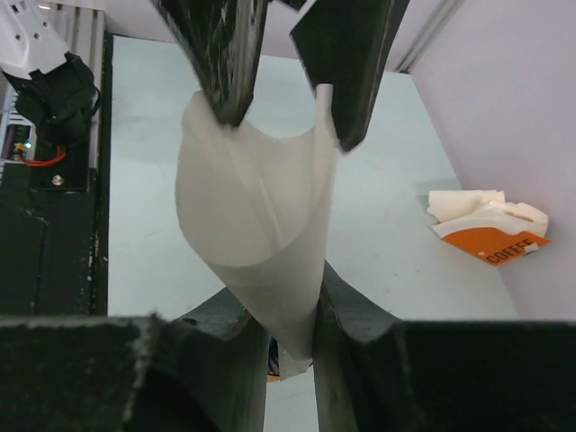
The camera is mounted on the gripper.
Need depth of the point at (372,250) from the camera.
63.1 cm
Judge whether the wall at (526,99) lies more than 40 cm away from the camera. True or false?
true
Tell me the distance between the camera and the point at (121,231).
50.9 cm
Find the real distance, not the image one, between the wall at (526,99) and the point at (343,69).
67.5 cm
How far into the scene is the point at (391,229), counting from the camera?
66.6 cm
